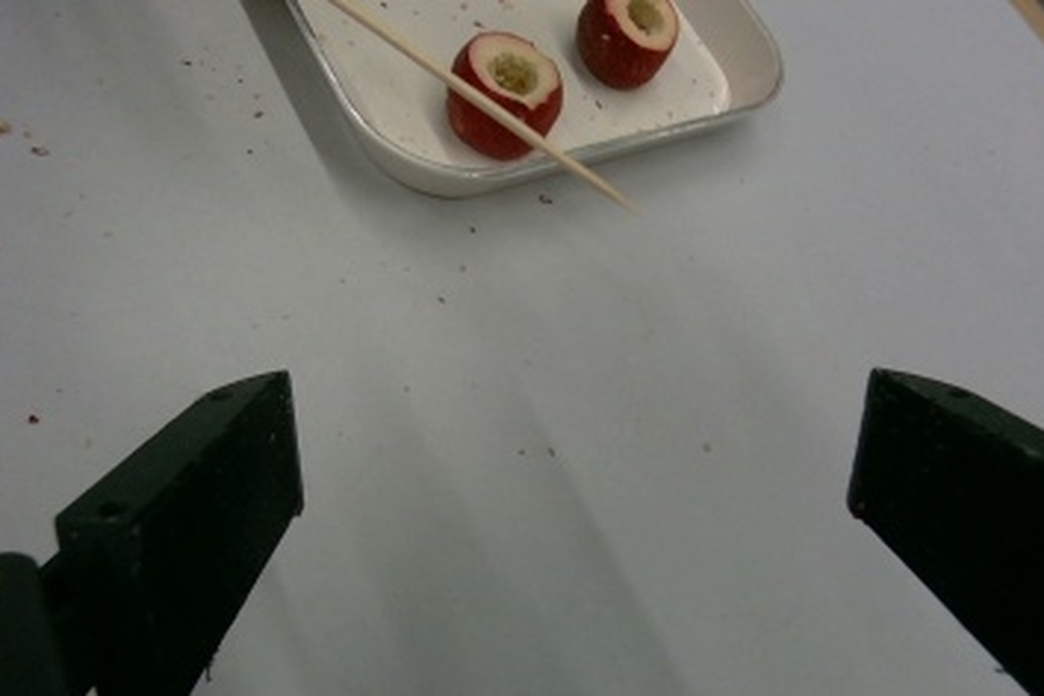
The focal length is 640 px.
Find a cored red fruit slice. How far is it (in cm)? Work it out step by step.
Position in the image: (617, 60)
Edge pixels: (576, 44), (673, 44)
Span in pixels = 673 - 576 = 97 px
Real span ≈ 2.9 cm
Depth = focal length × real span / span in pixels = 640 × 2.9 / 97 = 19.1 cm
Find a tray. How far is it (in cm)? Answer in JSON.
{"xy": [718, 81], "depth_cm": 22.0}
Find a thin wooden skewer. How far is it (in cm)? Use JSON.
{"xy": [476, 95], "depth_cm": 15.8}
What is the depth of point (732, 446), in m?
0.167
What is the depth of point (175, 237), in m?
0.142
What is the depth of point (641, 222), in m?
0.188
